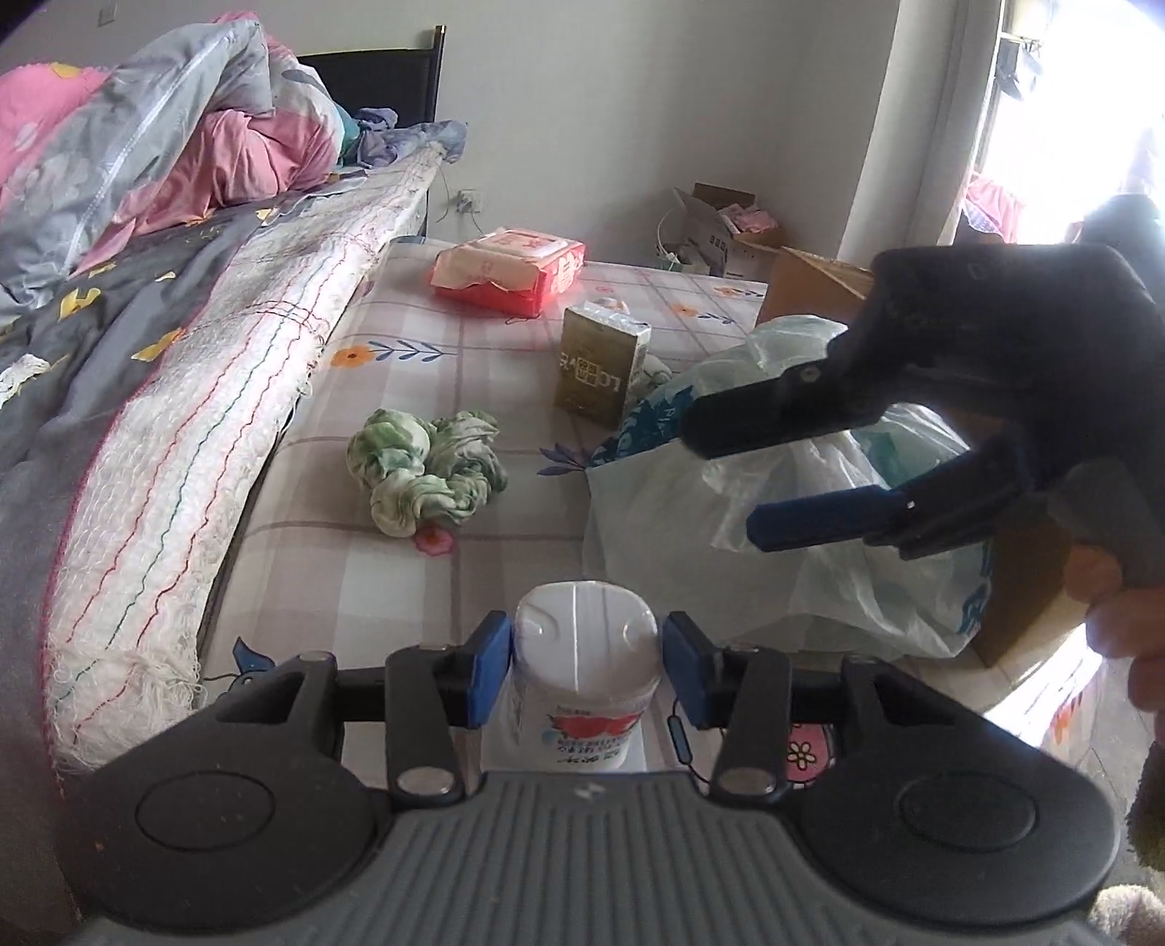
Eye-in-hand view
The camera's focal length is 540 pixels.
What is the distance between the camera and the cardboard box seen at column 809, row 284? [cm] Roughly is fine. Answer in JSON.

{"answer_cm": 41}

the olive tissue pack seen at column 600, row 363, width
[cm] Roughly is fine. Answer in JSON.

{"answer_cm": 6}

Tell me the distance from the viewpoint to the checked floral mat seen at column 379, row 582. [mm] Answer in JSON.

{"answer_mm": 234}

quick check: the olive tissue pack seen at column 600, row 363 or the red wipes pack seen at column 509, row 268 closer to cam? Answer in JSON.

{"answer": "olive tissue pack"}

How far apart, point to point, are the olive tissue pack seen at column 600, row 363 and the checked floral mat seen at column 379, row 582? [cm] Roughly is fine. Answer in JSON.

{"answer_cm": 19}

